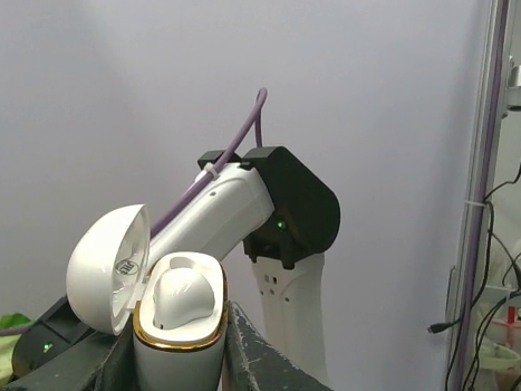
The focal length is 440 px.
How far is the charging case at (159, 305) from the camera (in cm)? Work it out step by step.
Physical span ≈ 5.1 cm
Edge pixels: (98, 221), (217, 384)
Span in the image = √((217 − 98)² + (384 − 221)²) = 202 px
Distance = focal length × physical span / span in the image = 440 × 5.1 / 202 = 11.1 cm
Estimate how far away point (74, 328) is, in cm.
29.1
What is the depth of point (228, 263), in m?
0.827
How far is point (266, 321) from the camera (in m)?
0.463
